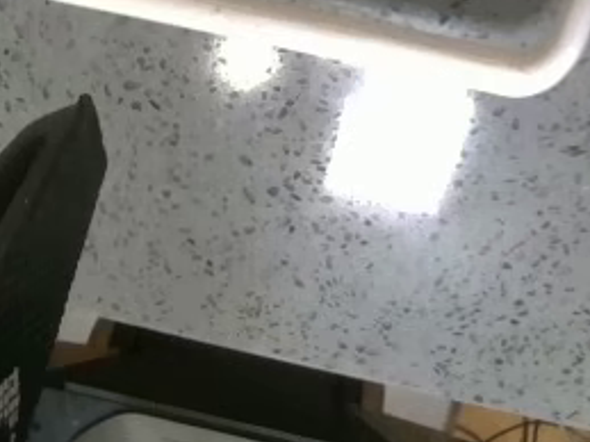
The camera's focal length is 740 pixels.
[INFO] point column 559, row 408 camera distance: 27.9 cm
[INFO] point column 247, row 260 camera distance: 26.4 cm
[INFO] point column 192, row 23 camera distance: 19.0 cm
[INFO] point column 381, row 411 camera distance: 39.8 cm
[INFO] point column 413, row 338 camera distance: 27.2 cm
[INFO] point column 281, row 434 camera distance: 37.2 cm
